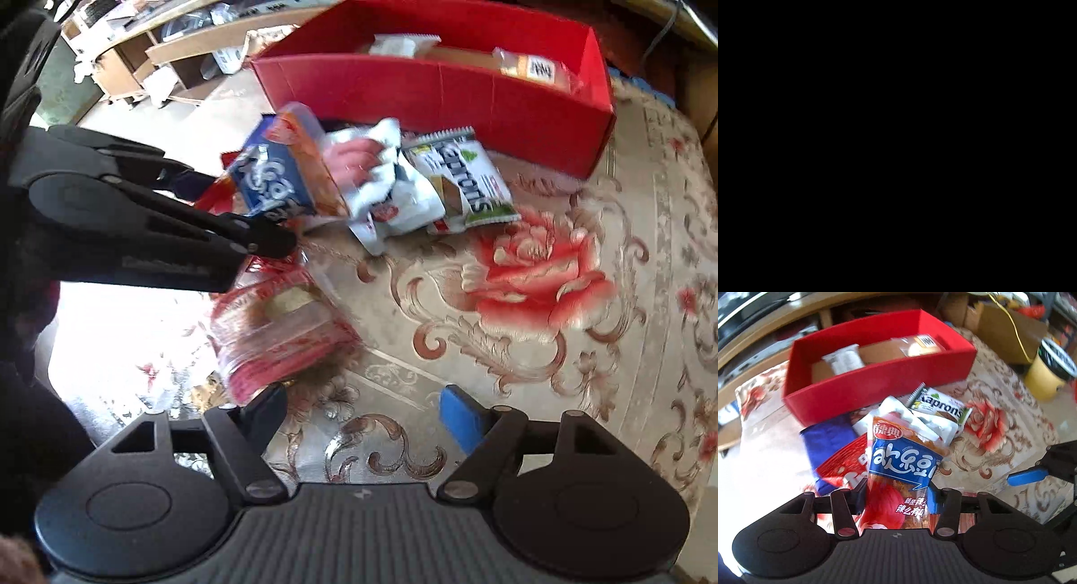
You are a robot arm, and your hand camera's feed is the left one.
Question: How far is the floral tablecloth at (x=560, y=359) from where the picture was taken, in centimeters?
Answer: Roughly 15.9cm

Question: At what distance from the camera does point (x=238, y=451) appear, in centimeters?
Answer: Roughly 6.9cm

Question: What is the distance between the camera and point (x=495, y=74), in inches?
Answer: Roughly 6.0in

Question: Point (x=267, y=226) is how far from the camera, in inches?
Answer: Roughly 6.2in

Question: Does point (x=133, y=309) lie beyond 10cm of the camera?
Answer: Yes

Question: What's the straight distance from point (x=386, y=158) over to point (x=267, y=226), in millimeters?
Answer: Roughly 104mm

